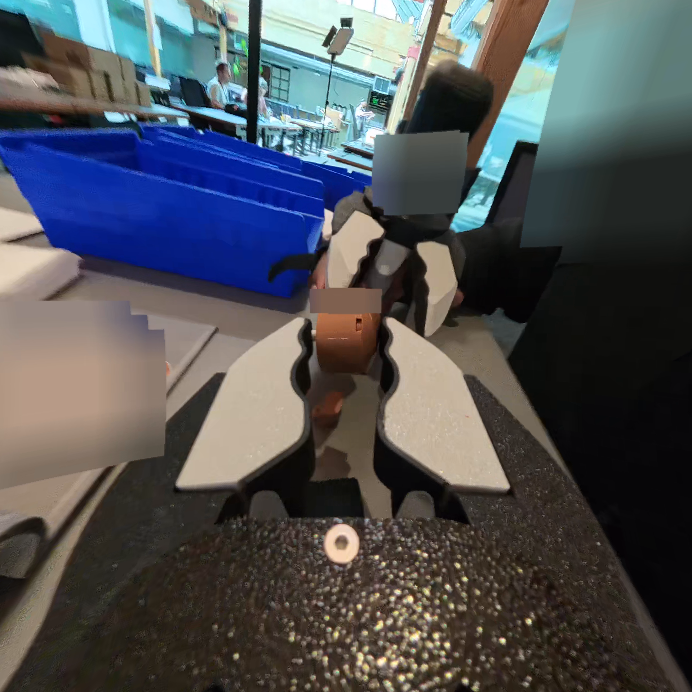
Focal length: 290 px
I'd like the distance from the camera to the grey desk at x=468, y=359. Report lengths in centimetres. Use a full sentence.
The grey desk at x=468, y=359 lies at roughly 34.0 cm from the camera.

I'd like the distance from the camera to the spot at pixel x=637, y=527. Report lengths in centimetres. Use a full sentence.
The spot at pixel x=637, y=527 lies at roughly 18.6 cm from the camera.

I'd like the distance from the camera to the bins at x=168, y=209. Report lengths in centimetres. Use a full sentence.
The bins at x=168, y=209 lie at roughly 28.3 cm from the camera.

I'd like the distance from the camera to the spot at pixel x=639, y=389. Report lengths in centimetres. Use a full sentence.
The spot at pixel x=639, y=389 lies at roughly 20.0 cm from the camera.

I'd like the distance from the camera to the spot at pixel x=652, y=583. Report lengths in centimetres. Use a full sentence.
The spot at pixel x=652, y=583 lies at roughly 17.2 cm from the camera.

I'd like the distance from the camera to the spot at pixel x=73, y=204. Report lengths in centimetres. Use a full sentence.
The spot at pixel x=73, y=204 lies at roughly 28.7 cm from the camera.

Is the spot at pixel x=91, y=40 more in the foreground than the spot at pixel x=544, y=71? Yes or no?
No

How far are the bins at x=168, y=209 and the spot at pixel x=652, y=583 from each other, in centimetres? Use a full sentence.
Measured in 3D, the distance from the bins at x=168, y=209 to the spot at pixel x=652, y=583 is 46.1 cm.

